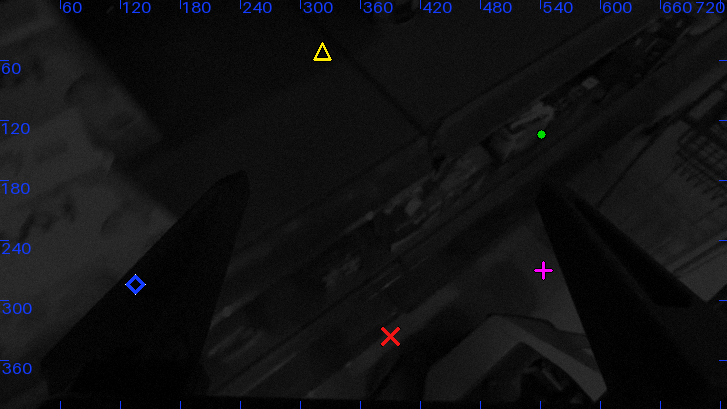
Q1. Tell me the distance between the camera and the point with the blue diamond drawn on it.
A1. 80 mm.

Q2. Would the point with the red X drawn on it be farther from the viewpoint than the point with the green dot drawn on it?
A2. Yes.

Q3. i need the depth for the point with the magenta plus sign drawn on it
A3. 1231 mm.

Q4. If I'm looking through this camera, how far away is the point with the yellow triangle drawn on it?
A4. 377 mm.

